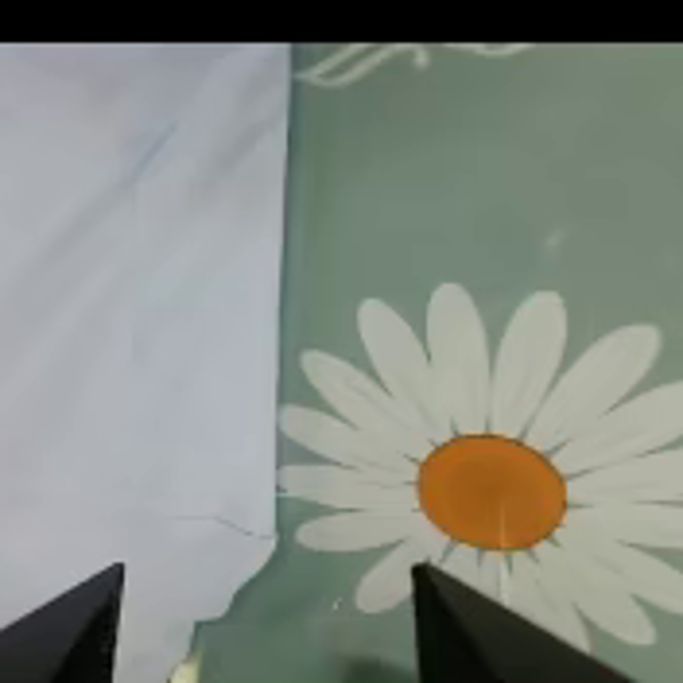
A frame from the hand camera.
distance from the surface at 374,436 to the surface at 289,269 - 5 cm.
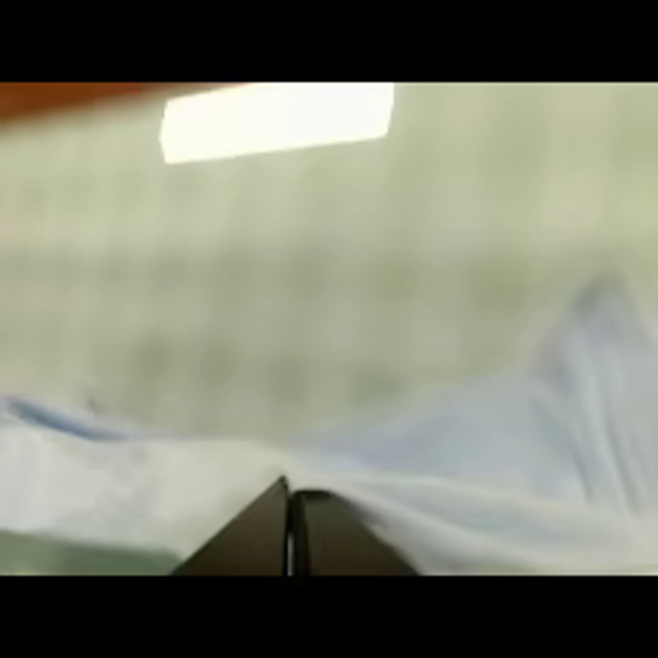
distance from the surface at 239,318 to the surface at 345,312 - 9 cm.
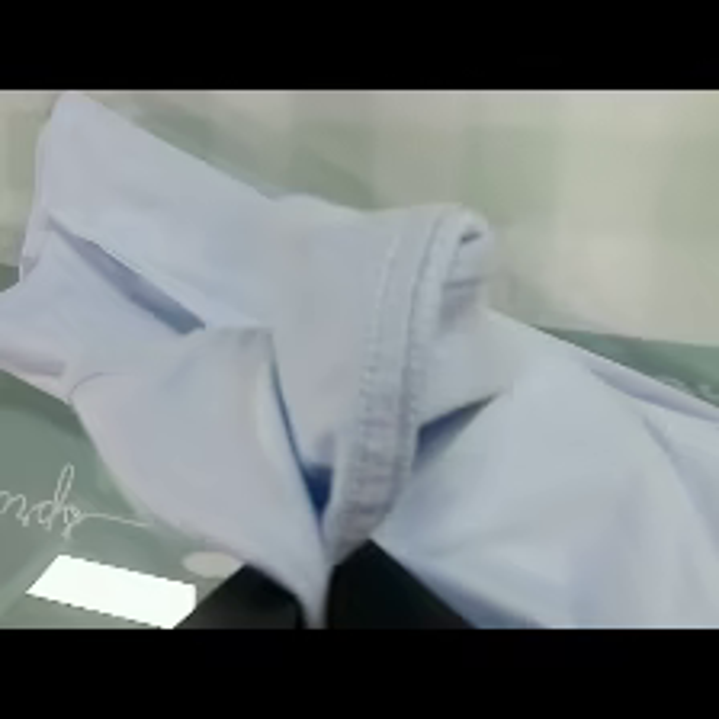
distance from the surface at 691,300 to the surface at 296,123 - 19 cm.
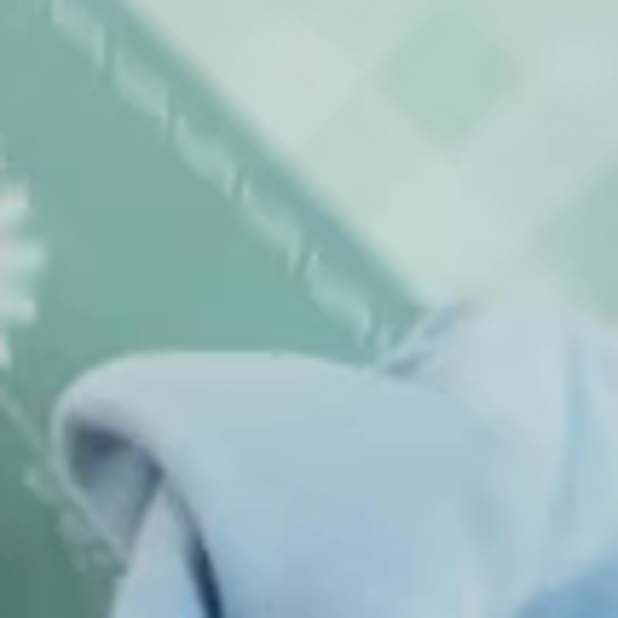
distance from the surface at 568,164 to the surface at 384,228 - 6 cm.
